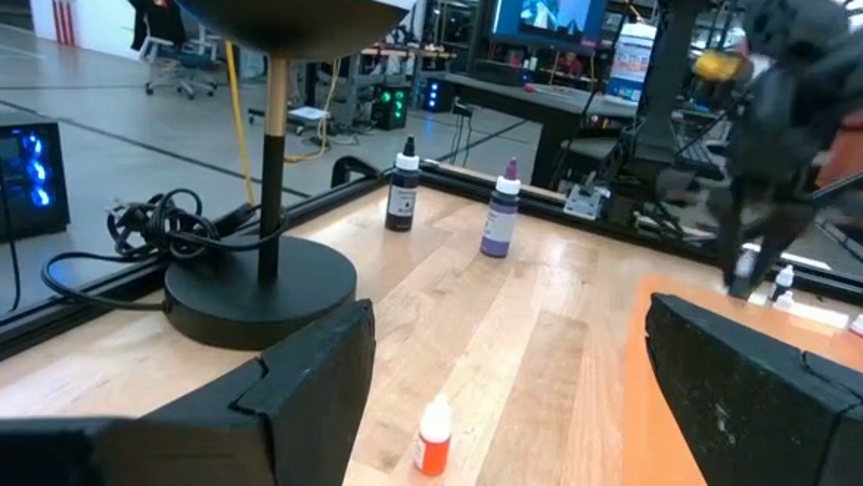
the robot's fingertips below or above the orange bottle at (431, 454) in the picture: Above
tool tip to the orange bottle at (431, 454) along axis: 0.116 metres
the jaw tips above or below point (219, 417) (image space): Above
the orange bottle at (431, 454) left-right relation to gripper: Left
